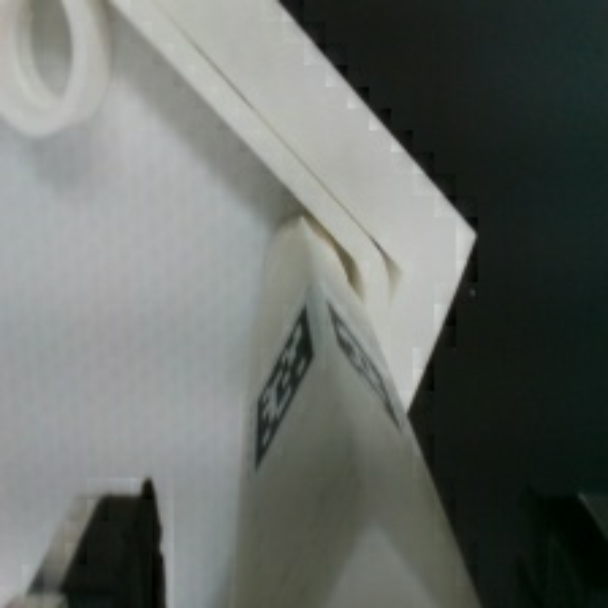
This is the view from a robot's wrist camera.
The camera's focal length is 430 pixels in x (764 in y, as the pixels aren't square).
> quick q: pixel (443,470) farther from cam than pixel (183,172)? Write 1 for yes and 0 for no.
1
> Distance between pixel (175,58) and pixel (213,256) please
5.0 centimetres
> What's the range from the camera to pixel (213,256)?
17.7 centimetres
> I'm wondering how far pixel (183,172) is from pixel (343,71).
6.8 centimetres
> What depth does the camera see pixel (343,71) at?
17.1 centimetres
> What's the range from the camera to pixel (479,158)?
18.3 centimetres
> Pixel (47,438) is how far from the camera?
18.2 centimetres
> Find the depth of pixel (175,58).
14.1 centimetres
